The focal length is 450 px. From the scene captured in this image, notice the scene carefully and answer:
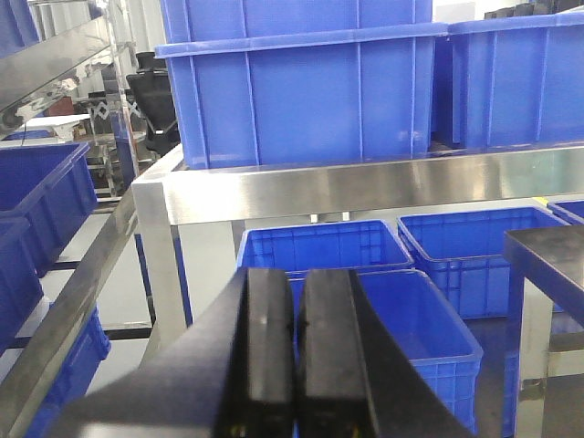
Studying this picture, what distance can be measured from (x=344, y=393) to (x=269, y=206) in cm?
47.4

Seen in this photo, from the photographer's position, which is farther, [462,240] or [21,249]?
[462,240]

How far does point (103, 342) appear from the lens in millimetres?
1220

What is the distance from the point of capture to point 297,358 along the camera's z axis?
88mm

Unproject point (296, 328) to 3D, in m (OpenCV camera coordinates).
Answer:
(0.003, 0.029, 0.099)

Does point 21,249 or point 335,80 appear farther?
point 21,249

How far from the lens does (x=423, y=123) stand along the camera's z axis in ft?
1.86

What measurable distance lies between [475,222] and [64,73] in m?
1.14

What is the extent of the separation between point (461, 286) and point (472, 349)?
352mm

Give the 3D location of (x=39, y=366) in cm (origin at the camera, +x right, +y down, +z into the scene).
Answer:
(-38.1, 26.3, 71.2)

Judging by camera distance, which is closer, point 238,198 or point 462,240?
point 238,198

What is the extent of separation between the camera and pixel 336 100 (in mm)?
560

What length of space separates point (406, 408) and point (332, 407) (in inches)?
0.48

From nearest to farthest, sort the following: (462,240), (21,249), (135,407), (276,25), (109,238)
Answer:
(135,407)
(276,25)
(21,249)
(109,238)
(462,240)

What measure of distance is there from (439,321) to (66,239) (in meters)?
0.81

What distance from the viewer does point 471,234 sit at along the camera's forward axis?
134.0 cm

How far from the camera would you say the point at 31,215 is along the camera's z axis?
0.87 metres

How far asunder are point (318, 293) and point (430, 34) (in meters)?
0.50

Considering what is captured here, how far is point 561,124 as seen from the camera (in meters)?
0.60

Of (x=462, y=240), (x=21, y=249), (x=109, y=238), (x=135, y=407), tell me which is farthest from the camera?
(x=462, y=240)

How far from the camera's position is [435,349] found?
901 mm

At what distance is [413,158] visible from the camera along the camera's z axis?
0.55m

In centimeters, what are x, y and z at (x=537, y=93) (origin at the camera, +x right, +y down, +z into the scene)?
(32.8, -13.5, 58.1)
